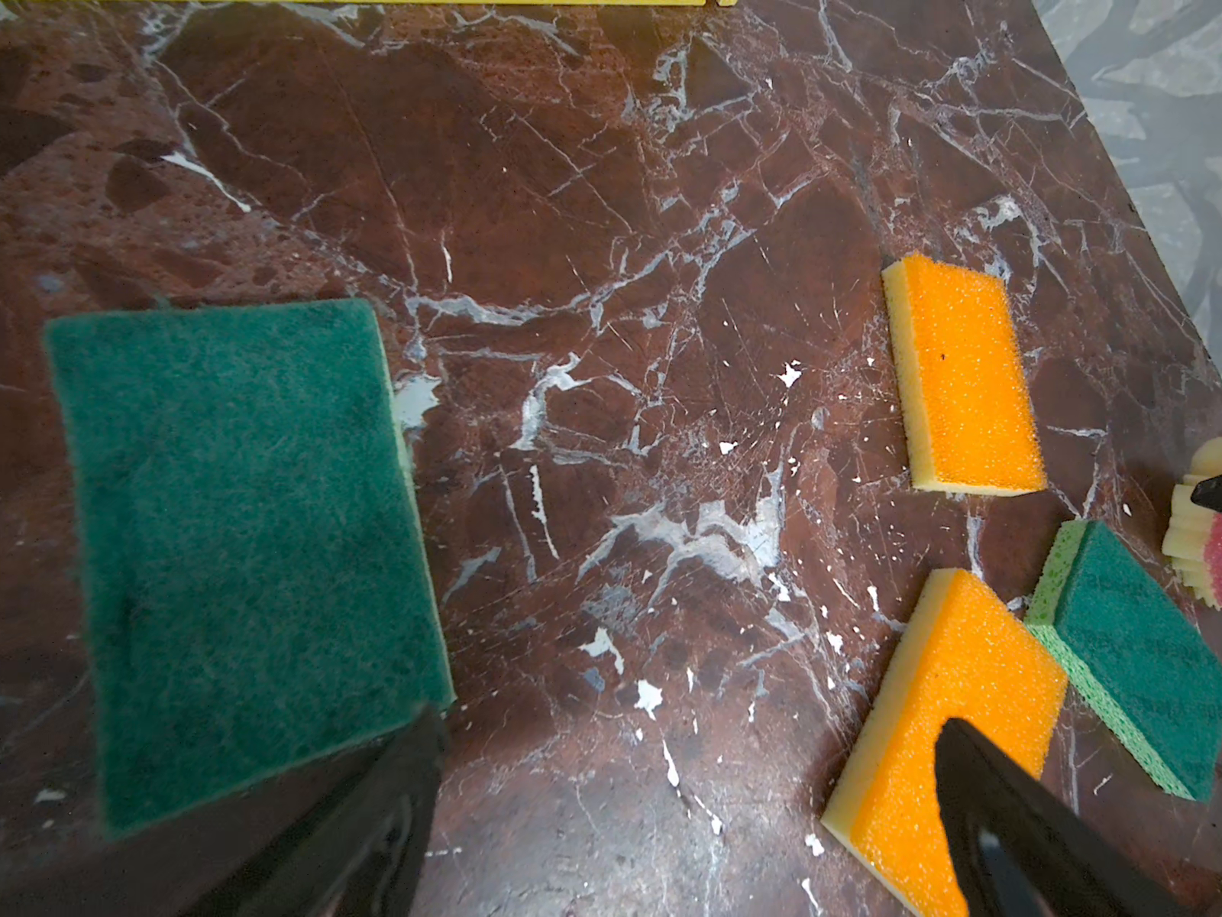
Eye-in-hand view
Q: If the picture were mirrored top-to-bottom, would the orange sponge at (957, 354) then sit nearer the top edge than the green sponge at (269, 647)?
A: No.
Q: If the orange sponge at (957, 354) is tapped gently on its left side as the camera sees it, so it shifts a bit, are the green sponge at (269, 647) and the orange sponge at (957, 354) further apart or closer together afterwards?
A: Further apart.
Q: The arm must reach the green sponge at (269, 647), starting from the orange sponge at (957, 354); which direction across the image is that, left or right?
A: Left.
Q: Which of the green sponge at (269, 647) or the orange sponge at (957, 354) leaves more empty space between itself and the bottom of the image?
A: The orange sponge.
